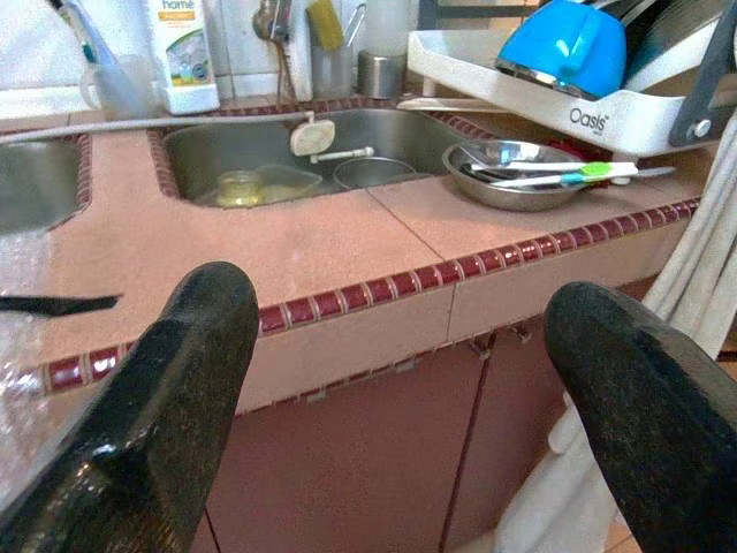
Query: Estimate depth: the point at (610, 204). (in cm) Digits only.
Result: 44.3
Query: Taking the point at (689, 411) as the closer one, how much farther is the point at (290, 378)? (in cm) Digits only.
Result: 25.7
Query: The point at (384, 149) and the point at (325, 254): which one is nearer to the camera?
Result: point at (325, 254)
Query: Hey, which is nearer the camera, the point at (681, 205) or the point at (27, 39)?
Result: point at (681, 205)
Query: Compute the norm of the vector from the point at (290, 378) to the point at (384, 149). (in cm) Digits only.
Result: 54.1
